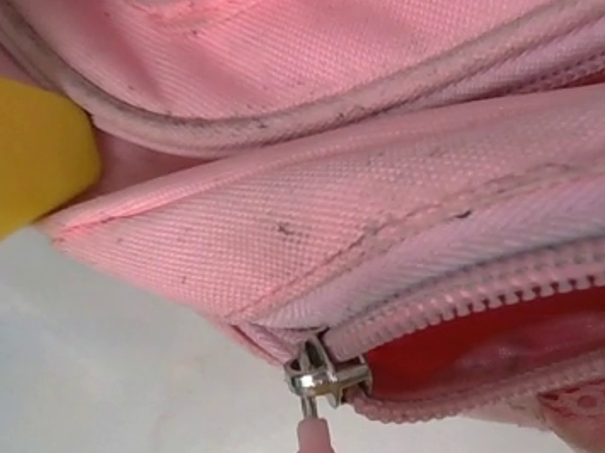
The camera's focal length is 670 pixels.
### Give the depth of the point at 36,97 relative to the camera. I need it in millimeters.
124 millimeters

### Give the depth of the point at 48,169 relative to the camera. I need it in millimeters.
125 millimeters

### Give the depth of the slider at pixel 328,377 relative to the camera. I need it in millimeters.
101 millimeters

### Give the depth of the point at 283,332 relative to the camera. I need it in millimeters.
108 millimeters

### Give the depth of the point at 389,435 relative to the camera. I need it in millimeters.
187 millimeters

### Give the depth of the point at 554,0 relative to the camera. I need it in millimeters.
108 millimeters

